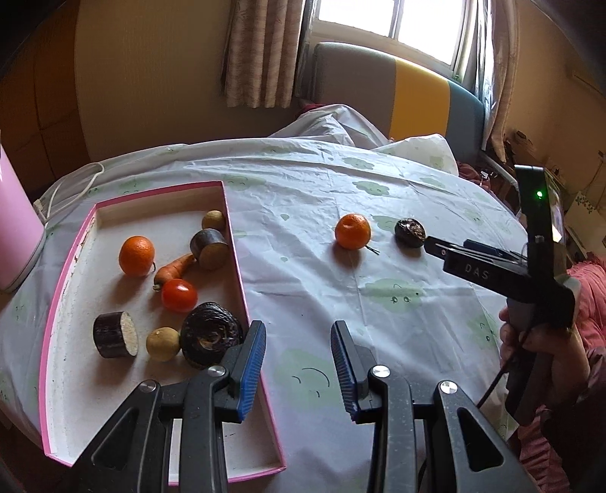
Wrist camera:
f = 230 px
Measure how much further back point (341, 77) is relative to point (450, 309). Roughly 56.1 cm
Is the distance from the camera to point (398, 136) smaller than the distance from the camera to point (290, 148)? Yes or no? No
Check whether point (235, 419) lies at a greater depth than point (282, 175). Yes or no? No
How far from the camera would you say point (364, 336) is? Roughly 18.5 cm
